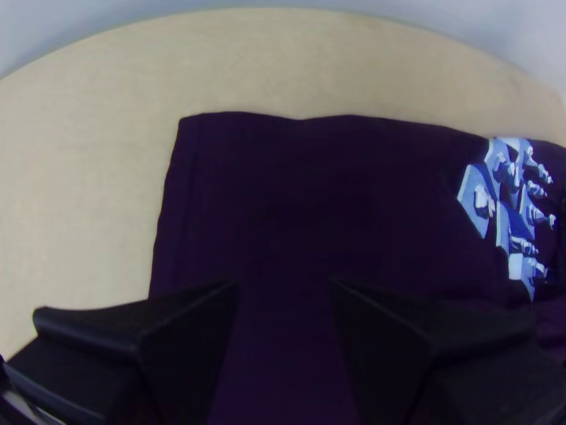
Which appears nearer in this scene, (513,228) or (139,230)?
(139,230)

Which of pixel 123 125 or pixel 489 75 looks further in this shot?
pixel 489 75

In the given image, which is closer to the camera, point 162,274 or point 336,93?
point 162,274

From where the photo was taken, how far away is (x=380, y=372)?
0.061 m

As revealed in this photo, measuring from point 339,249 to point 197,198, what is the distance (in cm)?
11.2

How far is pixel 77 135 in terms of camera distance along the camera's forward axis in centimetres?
18.6

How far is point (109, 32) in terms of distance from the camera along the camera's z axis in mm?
202

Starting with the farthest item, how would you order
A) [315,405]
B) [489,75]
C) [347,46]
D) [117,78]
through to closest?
[489,75], [347,46], [117,78], [315,405]

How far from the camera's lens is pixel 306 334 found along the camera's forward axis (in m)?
0.183

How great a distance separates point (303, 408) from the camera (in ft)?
0.570

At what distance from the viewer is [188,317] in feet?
0.199

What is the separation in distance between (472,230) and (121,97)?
0.342m

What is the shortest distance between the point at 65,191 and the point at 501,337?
277mm

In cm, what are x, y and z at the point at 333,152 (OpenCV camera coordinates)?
(4.1, -4.8, 21.2)

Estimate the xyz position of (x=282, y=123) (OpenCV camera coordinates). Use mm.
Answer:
(0, -72, 213)

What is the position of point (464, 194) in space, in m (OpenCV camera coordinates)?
(0.168, -0.017, 0.210)

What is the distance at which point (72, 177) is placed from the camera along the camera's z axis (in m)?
0.182

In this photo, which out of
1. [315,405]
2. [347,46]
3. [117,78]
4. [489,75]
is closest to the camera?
[315,405]

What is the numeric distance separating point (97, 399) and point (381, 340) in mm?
65

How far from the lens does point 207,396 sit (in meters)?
0.074

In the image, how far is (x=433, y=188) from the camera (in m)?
0.213

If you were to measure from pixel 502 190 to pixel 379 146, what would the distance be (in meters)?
0.154

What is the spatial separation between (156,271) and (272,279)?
8.7cm
